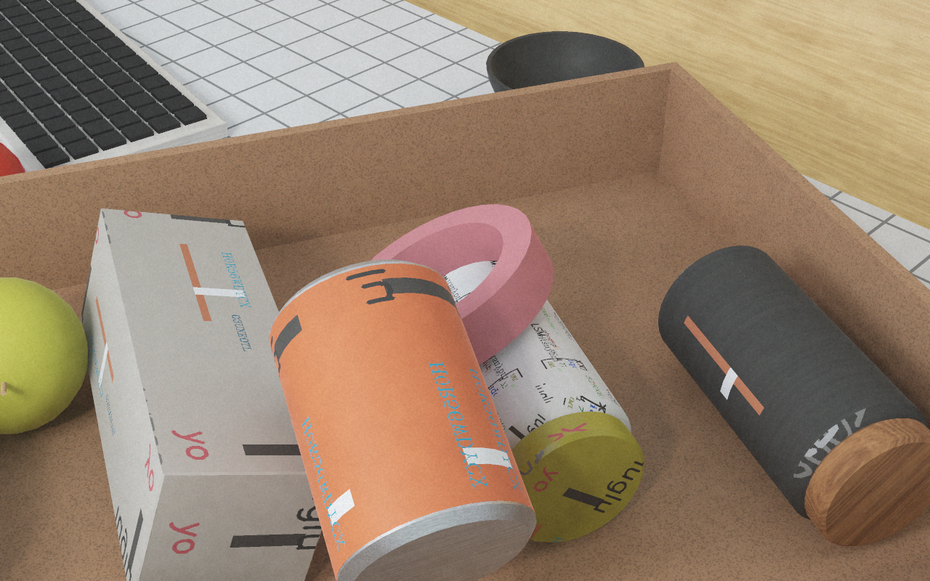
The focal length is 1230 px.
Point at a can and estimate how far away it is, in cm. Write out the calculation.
Position in the image: (398, 428)
Edge pixels: (301, 454), (492, 400)
Size in pixels = √((492 − 301)² + (454 − 400)²) = 198 px
Real size ≈ 7.2 cm
Distance = focal length × real size ÷ size in pixels = 1230 × 7.2 ÷ 198 = 44.7 cm
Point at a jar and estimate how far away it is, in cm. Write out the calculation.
Position in the image: (800, 396)
Edge pixels: (680, 275), (914, 519)
Size in pixels = √((914 − 680)² + (519 − 275)²) = 338 px
Real size ≈ 15.5 cm
Distance = focal length × real size ÷ size in pixels = 1230 × 15.5 ÷ 338 = 56.4 cm
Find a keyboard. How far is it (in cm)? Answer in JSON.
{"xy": [87, 89], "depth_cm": 84.6}
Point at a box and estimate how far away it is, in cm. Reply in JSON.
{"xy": [193, 404], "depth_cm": 48.9}
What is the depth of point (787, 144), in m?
0.98
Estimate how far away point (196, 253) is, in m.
0.58
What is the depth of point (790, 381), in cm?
53.2
